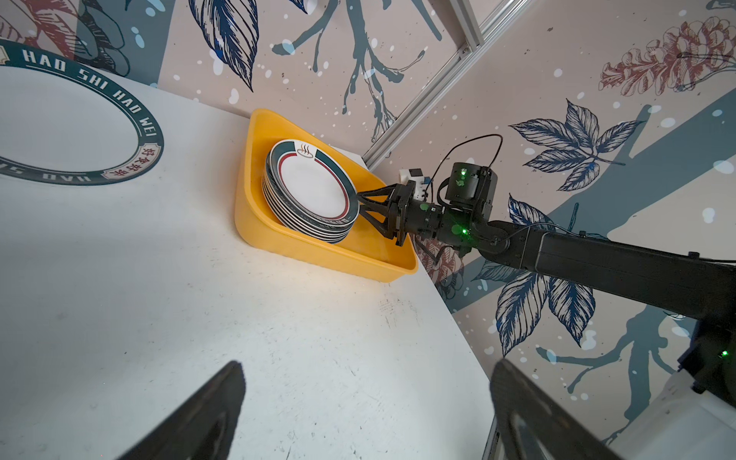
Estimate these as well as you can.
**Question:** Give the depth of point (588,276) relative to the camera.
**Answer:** ~304 mm

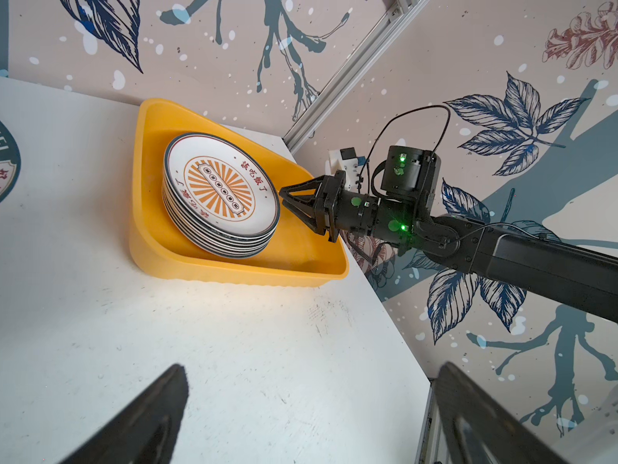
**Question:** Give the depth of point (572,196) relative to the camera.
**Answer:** ~470 mm

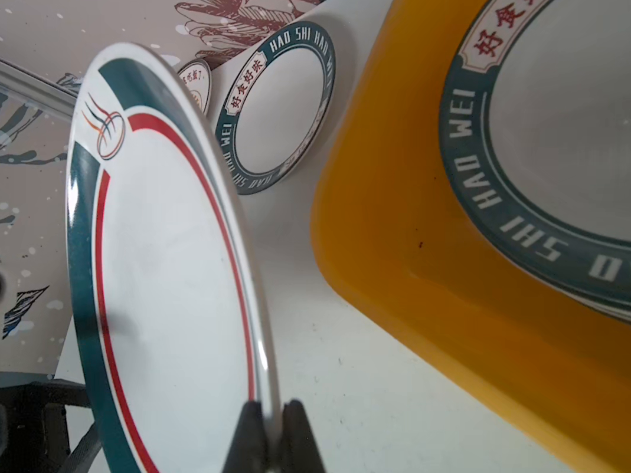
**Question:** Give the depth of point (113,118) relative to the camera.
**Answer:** ~153 mm

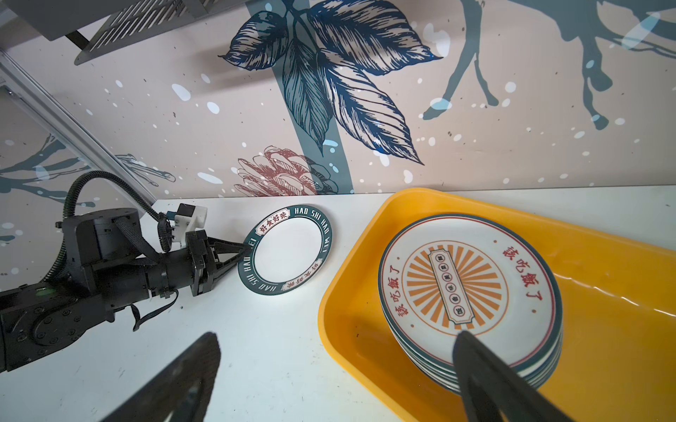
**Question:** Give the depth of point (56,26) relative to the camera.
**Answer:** ~225 mm

